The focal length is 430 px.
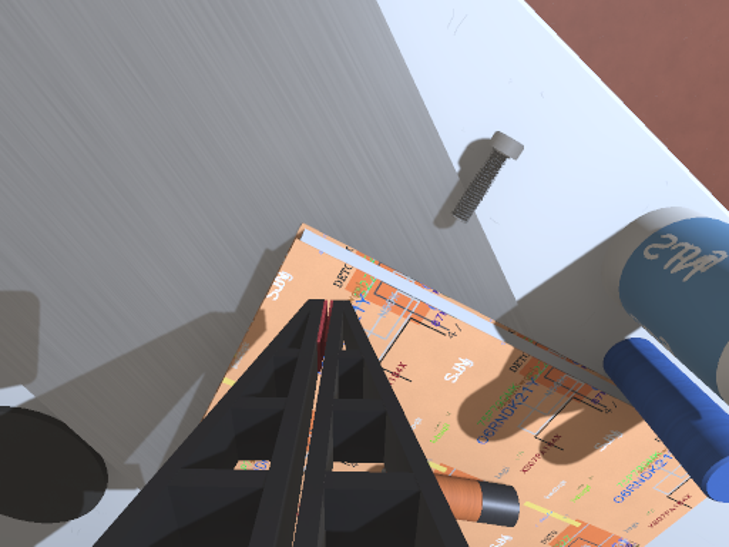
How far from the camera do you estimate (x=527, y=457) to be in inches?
8.29

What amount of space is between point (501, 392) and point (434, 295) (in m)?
0.05

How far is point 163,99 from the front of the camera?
0.16 meters

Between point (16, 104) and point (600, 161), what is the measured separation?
0.737 feet

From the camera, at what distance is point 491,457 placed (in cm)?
21.0

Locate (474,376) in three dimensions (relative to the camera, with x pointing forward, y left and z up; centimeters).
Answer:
(19.0, -4.8, -4.5)

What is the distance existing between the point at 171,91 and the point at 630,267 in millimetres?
189

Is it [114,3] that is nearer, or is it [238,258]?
[114,3]

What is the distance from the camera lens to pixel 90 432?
228 mm

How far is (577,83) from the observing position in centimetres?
16.1

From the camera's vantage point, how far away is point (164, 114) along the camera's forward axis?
0.16 meters

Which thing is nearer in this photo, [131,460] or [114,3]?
[114,3]

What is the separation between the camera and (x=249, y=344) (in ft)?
0.60

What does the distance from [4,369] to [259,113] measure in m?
0.18

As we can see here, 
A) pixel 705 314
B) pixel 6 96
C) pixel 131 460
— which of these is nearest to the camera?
pixel 705 314

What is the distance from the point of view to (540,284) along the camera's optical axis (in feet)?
0.64

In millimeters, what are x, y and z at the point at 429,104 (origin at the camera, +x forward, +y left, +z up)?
(164, -25, 64)
